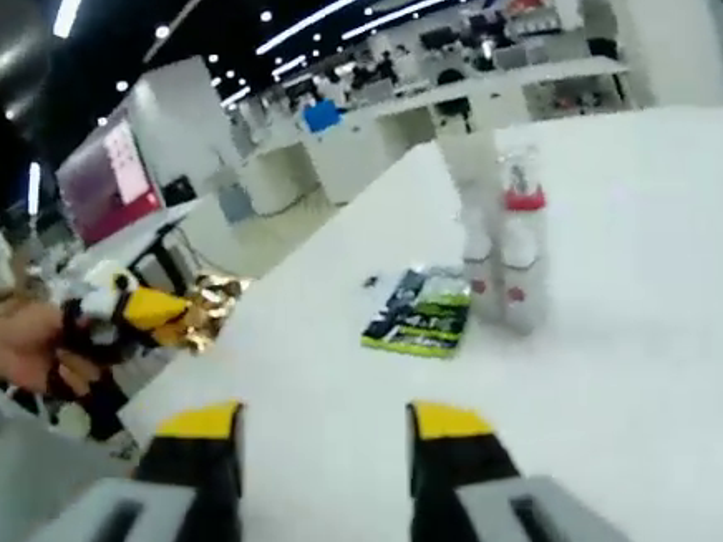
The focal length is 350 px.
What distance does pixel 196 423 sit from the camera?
0.087 m

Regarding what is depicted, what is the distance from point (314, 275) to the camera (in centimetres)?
58.3

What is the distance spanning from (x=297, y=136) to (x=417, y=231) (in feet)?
9.318

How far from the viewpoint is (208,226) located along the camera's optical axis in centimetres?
196.5

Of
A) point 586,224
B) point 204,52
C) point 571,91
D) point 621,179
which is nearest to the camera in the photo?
point 586,224

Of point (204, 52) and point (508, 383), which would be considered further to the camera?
point (204, 52)

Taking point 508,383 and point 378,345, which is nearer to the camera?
point 508,383

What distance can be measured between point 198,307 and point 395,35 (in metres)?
6.200

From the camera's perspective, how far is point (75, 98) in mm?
2818

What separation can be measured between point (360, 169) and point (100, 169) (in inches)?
95.42

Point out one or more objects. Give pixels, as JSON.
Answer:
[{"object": "table", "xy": [657, 353]}]

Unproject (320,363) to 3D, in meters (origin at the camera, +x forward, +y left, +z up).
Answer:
(0.388, 0.045, -0.107)

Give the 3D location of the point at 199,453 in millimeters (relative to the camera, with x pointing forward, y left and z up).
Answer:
(74, 40, -48)

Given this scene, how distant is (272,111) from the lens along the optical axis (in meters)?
4.711

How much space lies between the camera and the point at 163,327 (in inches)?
8.98

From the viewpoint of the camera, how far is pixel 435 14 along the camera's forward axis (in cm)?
441.6

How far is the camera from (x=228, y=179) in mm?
4042

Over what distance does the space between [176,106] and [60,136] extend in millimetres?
1792
